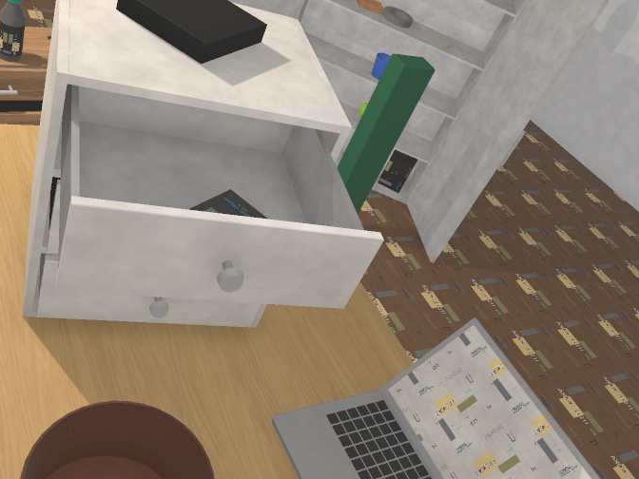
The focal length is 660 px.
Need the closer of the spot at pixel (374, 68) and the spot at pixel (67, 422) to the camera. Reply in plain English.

It's the spot at pixel (67, 422).

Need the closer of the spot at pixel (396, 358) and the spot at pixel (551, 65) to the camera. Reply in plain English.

It's the spot at pixel (396, 358).

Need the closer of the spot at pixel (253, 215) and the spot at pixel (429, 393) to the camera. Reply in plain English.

It's the spot at pixel (253, 215).

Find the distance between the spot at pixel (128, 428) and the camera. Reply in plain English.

That's 78.4 cm.

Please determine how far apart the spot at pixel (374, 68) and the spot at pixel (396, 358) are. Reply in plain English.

That's roughly 162.7 cm.

